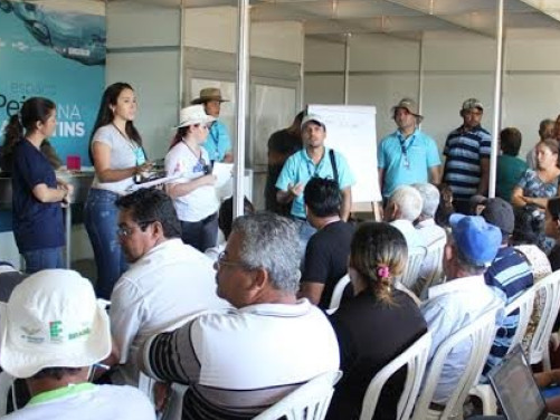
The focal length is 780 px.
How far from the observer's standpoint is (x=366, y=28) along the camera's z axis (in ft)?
29.9

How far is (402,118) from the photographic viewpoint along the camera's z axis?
6149 millimetres

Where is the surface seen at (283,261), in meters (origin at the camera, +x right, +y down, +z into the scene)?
(0.01, 0.14, 2.04)

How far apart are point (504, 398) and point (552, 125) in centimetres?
595

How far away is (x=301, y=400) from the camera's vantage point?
1778 millimetres

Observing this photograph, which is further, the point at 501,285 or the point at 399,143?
the point at 399,143

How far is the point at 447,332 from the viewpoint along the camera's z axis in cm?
264

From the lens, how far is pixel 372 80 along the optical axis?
33.7 ft

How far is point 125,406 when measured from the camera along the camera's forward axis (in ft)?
5.00

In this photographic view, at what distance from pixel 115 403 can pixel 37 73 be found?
6.55m

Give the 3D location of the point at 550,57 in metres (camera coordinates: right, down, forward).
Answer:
(3.24, -1.83, 9.20)

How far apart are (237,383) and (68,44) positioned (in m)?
6.63

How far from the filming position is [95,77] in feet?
26.6

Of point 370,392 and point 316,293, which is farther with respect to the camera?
point 316,293

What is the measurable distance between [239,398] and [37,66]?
6370 millimetres

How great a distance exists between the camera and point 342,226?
11.0 feet

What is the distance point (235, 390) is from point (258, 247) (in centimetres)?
39

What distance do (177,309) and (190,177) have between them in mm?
2470

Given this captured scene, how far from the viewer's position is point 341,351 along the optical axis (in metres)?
2.25

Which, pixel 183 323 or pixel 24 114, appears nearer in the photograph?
pixel 183 323

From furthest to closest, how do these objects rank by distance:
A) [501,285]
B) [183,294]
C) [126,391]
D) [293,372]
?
[501,285] → [183,294] → [293,372] → [126,391]

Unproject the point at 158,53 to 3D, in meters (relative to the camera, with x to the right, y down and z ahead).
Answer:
(-1.20, -1.55, 7.85)

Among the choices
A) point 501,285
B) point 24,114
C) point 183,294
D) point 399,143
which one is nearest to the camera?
point 183,294
